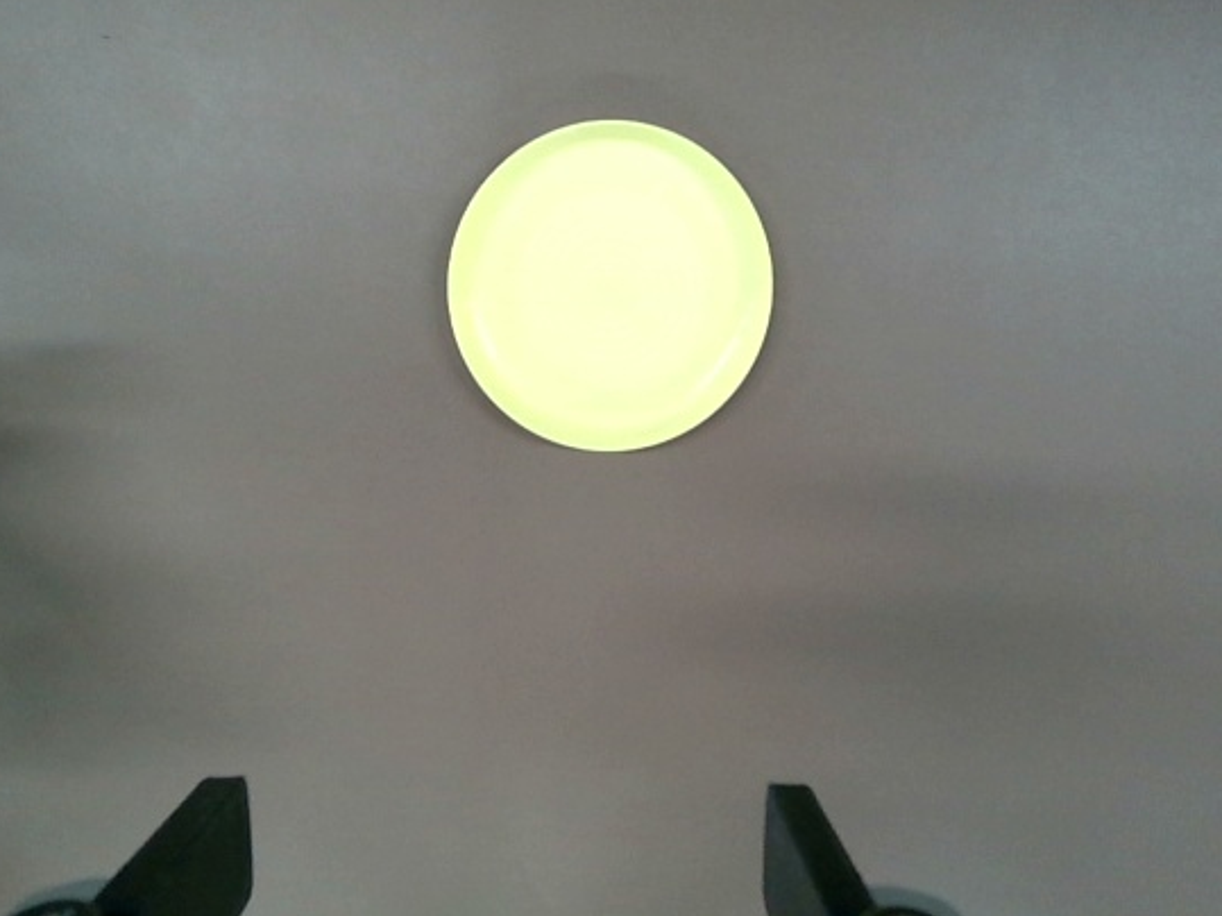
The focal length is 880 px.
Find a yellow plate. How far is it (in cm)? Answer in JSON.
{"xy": [611, 255], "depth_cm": 50.4}
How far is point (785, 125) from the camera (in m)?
0.490
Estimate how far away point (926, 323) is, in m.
0.514
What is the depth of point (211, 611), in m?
0.566
